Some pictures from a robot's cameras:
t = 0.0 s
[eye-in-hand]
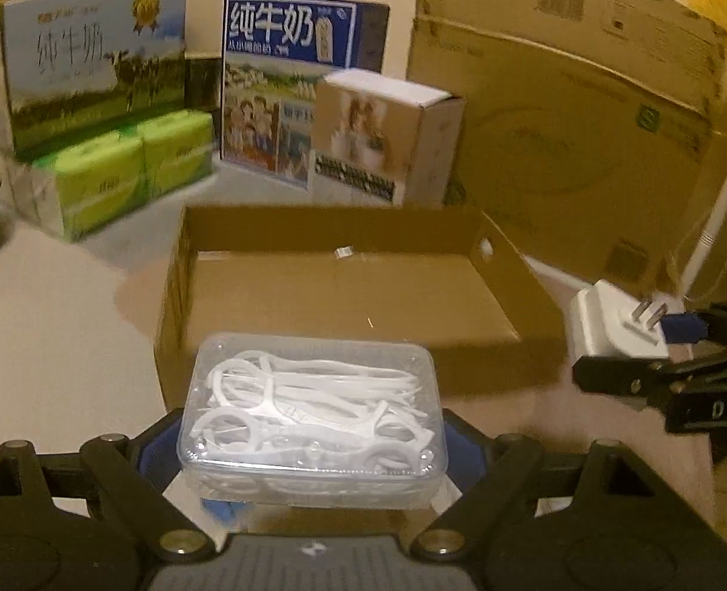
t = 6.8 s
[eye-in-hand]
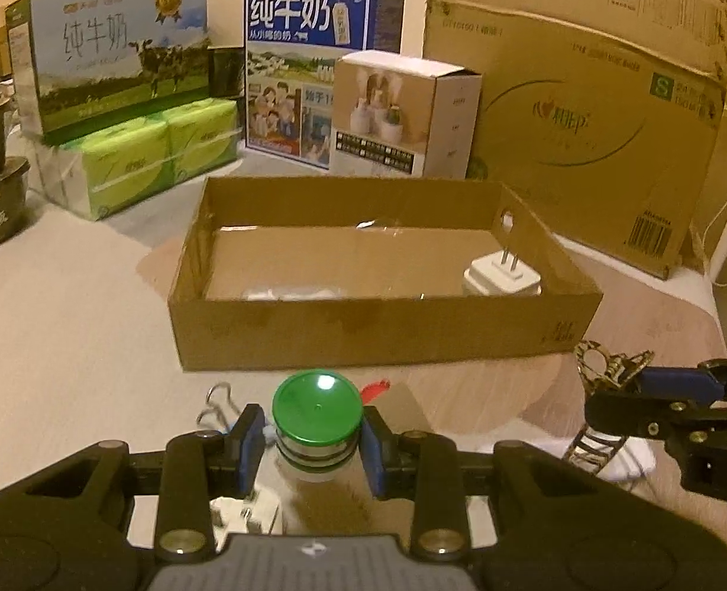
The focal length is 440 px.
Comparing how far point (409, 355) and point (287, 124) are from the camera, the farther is point (287, 124).
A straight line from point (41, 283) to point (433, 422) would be 386 mm long.
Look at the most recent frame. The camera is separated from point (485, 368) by 337 mm.
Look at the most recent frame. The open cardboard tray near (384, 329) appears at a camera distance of 302 mm.
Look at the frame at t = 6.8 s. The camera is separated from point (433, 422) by 290 mm.
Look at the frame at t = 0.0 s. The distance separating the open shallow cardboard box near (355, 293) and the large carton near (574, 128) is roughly 330 mm.
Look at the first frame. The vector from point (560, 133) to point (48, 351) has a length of 588 mm.
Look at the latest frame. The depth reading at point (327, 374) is 147 mm.
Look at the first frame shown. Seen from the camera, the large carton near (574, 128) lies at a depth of 459 mm.
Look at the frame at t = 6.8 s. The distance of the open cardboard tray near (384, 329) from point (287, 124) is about 445 mm.
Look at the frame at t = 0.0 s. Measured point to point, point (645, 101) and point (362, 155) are 346 mm apart.
